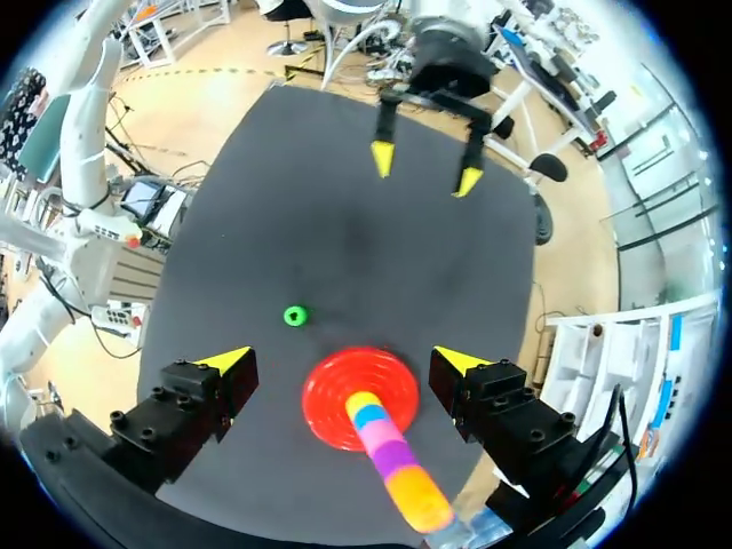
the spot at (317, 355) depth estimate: 32.8 centimetres
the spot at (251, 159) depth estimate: 37.1 centimetres
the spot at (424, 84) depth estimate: 18.7 centimetres
